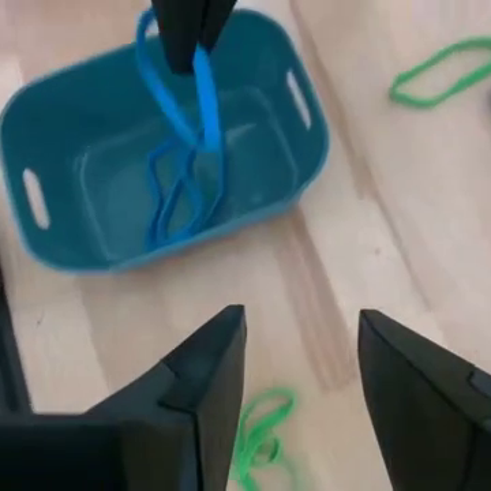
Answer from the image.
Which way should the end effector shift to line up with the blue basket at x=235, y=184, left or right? Left
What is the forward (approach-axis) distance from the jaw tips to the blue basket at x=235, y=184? Roughly 16.7 cm
